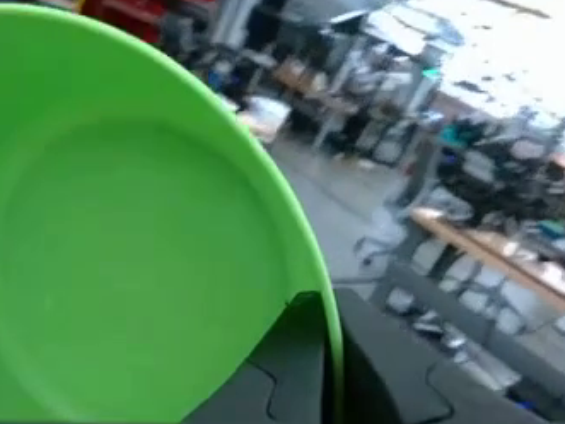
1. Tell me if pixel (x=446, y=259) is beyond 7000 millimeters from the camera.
No.
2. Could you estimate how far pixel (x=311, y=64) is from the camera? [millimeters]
4967 millimeters.
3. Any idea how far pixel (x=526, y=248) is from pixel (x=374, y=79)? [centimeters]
246.8 centimeters.
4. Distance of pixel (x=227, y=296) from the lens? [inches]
5.6 inches.
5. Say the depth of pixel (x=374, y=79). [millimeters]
4736 millimeters.
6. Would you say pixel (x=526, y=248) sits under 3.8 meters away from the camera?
Yes.
